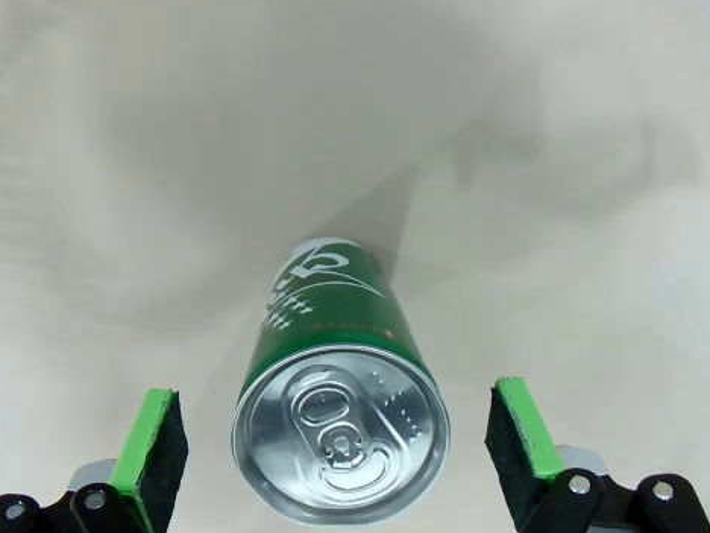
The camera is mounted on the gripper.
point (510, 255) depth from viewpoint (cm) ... 25.4
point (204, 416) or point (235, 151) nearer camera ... point (235, 151)
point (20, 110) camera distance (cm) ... 22.7
